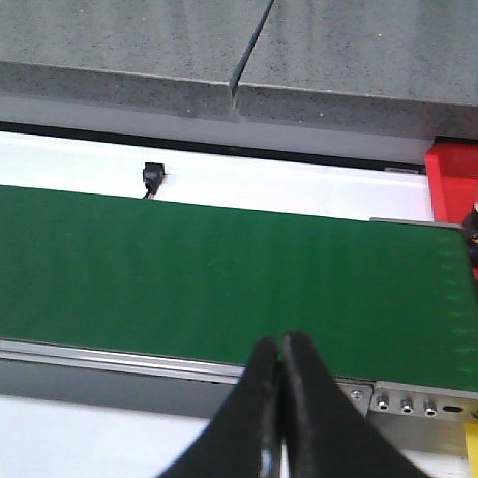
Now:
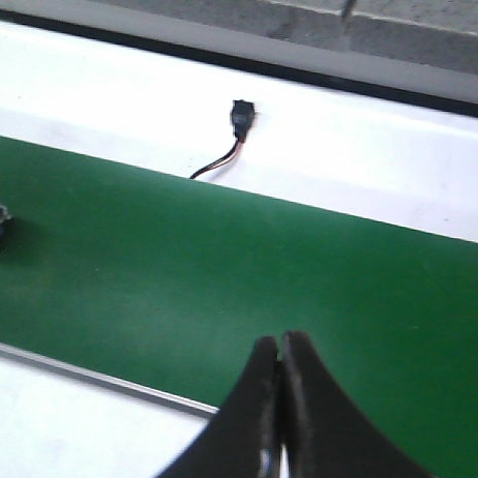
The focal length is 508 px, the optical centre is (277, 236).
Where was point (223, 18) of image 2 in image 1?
[134, 97]
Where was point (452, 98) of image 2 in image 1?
[326, 155]
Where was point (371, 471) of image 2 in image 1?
on the gripper
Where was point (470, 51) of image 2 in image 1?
[329, 106]
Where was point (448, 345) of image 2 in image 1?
[338, 285]
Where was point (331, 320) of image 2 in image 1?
[239, 278]
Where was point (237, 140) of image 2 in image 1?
[148, 191]
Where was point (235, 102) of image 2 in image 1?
[147, 164]
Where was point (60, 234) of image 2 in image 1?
out of view
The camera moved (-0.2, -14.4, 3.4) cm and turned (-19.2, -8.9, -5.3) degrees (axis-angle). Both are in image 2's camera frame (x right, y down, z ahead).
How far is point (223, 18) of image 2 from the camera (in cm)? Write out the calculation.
Same point in image 1: (134, 97)
Lens distortion: small
Corrected for the turn = (134, 97) rotated by (19.2, 8.9, 5.3) degrees = (224, -116)
Disparity in y = -116 - 18 = -134 px
Pixels from centre = -116 - 236 = -352 px
Depth = (focal length * move down - pixels from centre * move ahead) / disparity = (508 * (-14.4) - (-352) * 3.4) / (-134) = (-7315.2 - (-1196.8)) / (-134) = -6118.4 / (-134) = 45.7 cm
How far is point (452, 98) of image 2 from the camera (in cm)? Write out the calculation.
Same point in image 1: (326, 155)
Lens distortion: small
Corrected for the turn = (326, 155) rotated by (19.2, 8.9, 5.3) degrees = (437, -33)
Disparity in y = -33 - 98 = -131 px
Pixels from centre = -33 - 236 = -269 px
Depth = (focal length * move down - pixels from centre * move ahead) / disparity = (508 * (-14.4) - (-269) * 3.4) / (-131) = (-7315.2 - (-914.6)) / (-131) = -6400.6 / (-131) = 48.9 cm
